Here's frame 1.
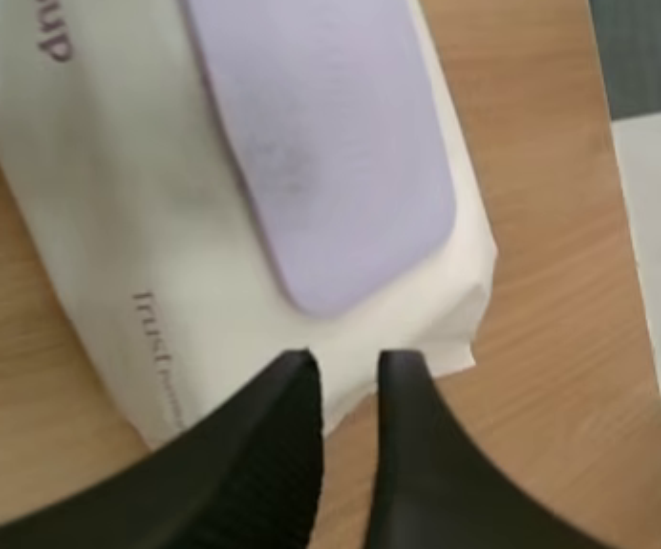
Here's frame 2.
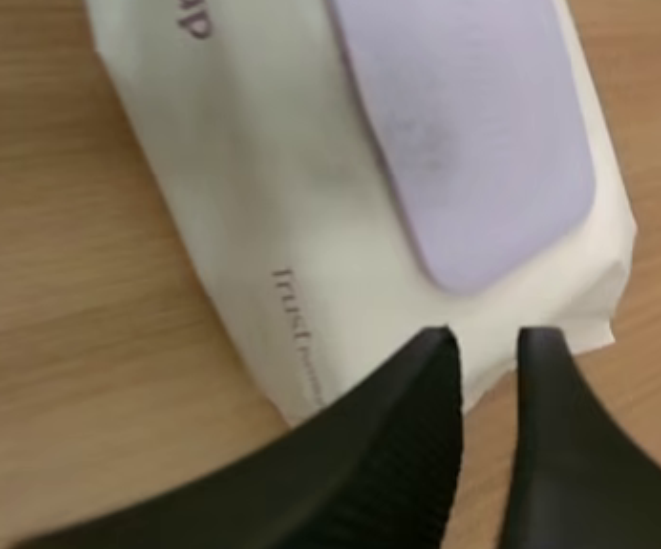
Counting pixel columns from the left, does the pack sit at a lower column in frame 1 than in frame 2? Yes.
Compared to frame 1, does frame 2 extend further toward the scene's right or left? Left.
